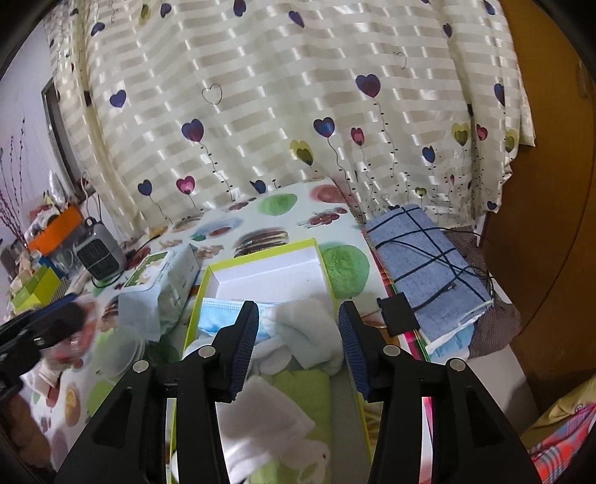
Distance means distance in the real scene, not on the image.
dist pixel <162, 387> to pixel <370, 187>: 612 millimetres.
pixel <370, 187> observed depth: 578 millimetres.
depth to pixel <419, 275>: 454 millimetres.
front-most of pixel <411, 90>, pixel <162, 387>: Pixel <162, 387>.
